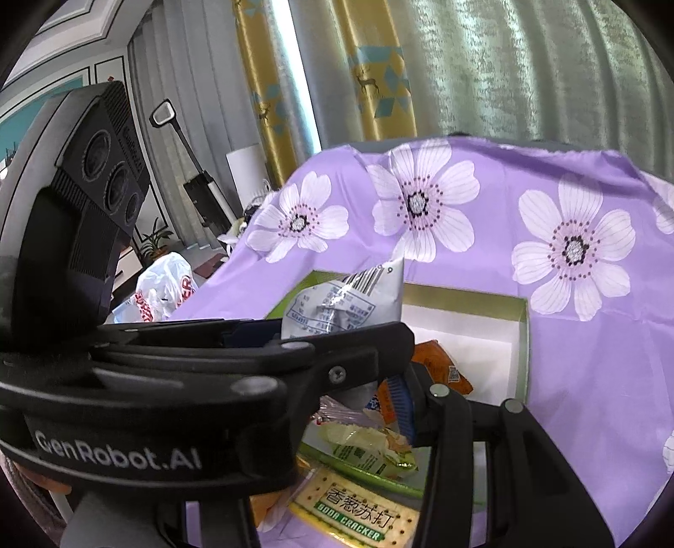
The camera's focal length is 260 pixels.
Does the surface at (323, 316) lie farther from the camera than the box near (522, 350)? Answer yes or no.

No

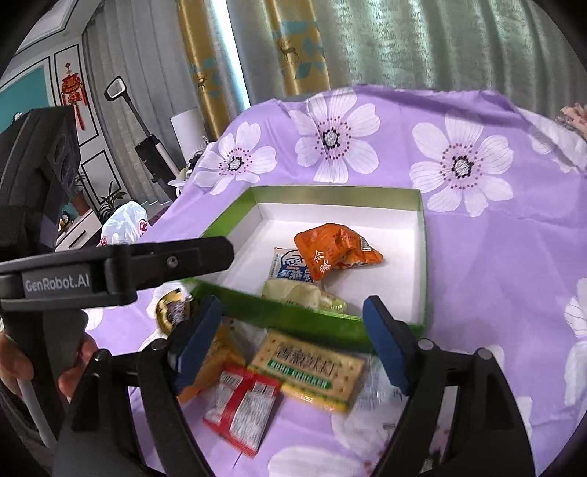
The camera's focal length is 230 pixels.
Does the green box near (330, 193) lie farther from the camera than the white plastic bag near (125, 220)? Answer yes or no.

No

